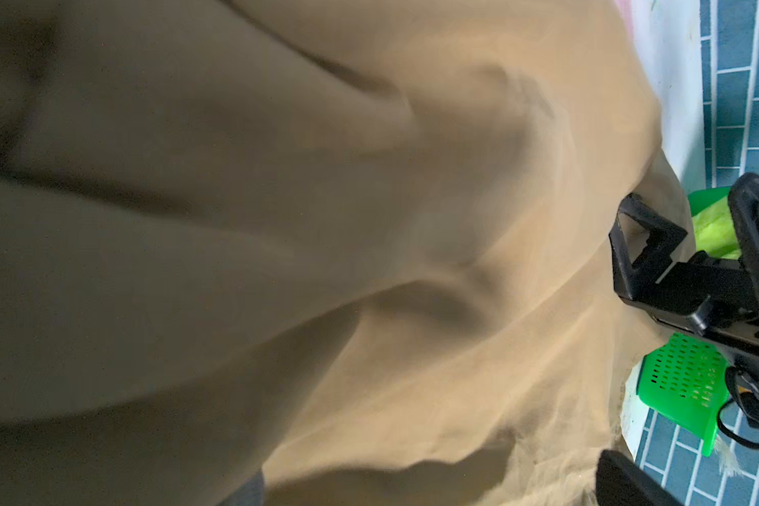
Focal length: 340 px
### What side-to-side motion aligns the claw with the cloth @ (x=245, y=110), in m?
Left: 0.040 m

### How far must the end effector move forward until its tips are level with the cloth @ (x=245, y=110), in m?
About 0.023 m

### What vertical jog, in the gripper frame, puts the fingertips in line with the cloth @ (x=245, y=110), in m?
Up: 0.082 m

